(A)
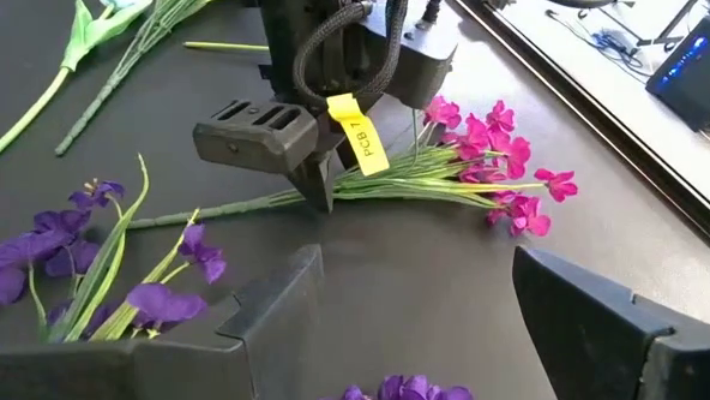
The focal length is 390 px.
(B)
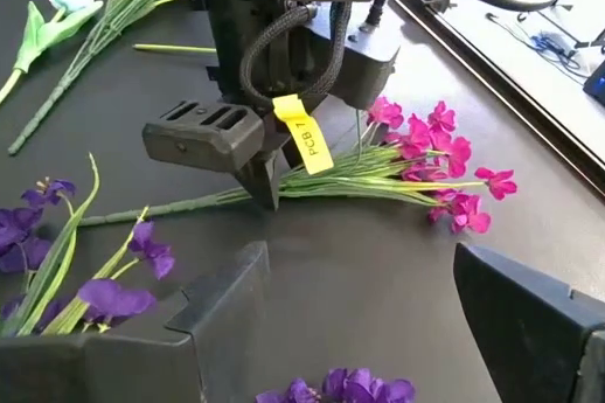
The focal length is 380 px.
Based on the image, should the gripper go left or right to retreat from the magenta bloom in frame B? left
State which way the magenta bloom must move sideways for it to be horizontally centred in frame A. left
